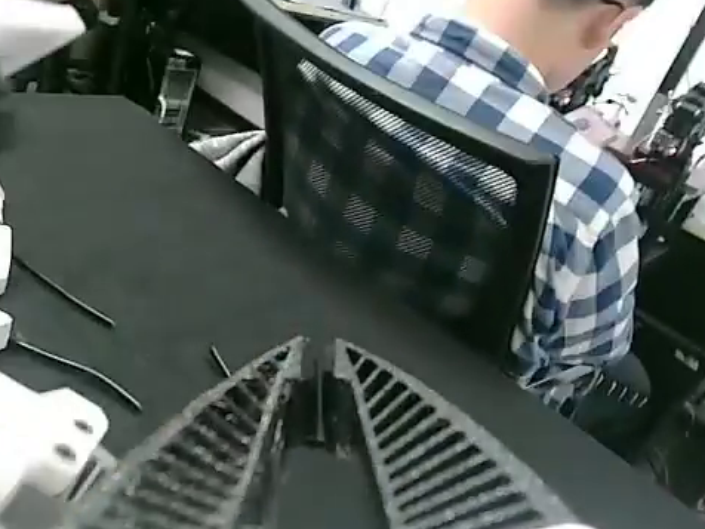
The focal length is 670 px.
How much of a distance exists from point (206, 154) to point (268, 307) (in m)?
0.290

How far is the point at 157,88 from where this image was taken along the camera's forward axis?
1.788 m

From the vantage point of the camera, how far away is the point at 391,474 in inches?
3.71

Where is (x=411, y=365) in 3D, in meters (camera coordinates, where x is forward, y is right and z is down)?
(0.504, 0.044, 0.075)

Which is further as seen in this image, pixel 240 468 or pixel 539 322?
pixel 539 322

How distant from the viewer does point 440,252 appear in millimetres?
580

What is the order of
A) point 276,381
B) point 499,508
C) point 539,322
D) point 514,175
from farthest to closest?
1. point 539,322
2. point 514,175
3. point 276,381
4. point 499,508

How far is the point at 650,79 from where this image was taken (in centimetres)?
129.3

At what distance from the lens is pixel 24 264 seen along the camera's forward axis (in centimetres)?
45.6

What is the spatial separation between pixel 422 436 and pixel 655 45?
1.383 metres

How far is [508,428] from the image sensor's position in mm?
475

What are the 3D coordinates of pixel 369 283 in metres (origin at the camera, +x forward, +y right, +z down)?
(0.589, 0.015, 0.017)

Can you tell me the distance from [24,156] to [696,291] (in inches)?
37.80

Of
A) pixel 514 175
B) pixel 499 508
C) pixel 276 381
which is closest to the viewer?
pixel 499 508

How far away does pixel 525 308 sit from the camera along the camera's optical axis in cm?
56.4

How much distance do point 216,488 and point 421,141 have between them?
47.2 cm

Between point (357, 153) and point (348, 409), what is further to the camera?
point (357, 153)

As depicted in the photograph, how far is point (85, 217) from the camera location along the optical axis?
0.532 meters

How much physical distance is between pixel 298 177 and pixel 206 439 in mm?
579

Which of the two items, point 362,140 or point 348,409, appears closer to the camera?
point 348,409

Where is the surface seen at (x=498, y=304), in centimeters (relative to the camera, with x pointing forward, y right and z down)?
(57.3, 12.4, 3.4)

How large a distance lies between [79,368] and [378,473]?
336mm

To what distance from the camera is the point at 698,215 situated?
3.411ft
